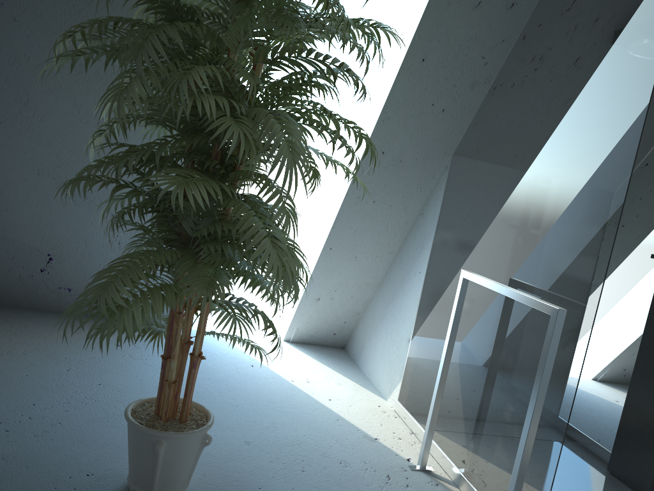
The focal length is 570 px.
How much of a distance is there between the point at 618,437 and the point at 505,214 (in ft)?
4.38

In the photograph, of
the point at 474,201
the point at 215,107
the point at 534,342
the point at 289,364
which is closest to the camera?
the point at 215,107

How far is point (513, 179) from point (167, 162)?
1.39 m

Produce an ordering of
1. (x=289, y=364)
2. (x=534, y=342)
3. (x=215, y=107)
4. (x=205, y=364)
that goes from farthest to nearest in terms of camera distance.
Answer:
(x=289, y=364) → (x=205, y=364) → (x=534, y=342) → (x=215, y=107)

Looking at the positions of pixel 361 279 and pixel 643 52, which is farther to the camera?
pixel 361 279

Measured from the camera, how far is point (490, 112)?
2558mm

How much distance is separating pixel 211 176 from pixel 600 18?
143 cm

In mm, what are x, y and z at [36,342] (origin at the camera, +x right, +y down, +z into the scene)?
(-1496, 502, 2919)

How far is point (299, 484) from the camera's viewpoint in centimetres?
207

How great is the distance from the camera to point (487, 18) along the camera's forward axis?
238 cm

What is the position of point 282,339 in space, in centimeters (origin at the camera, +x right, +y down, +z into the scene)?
(-30, 64, 387)

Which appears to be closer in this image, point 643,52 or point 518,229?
point 643,52

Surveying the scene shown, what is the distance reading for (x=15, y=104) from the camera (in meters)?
2.49

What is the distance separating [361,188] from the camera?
297 cm

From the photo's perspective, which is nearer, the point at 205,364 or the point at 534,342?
the point at 534,342

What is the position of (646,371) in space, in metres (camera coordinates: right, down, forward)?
(1.50, 0.59, 2.66)

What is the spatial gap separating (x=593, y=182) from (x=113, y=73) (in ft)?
6.39

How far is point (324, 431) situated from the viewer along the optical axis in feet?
8.41

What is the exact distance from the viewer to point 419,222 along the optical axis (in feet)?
10.2

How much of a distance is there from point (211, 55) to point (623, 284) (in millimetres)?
2368

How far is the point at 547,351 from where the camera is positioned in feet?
5.65

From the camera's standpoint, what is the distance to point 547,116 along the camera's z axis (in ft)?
7.03

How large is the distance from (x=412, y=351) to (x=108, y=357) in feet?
5.15
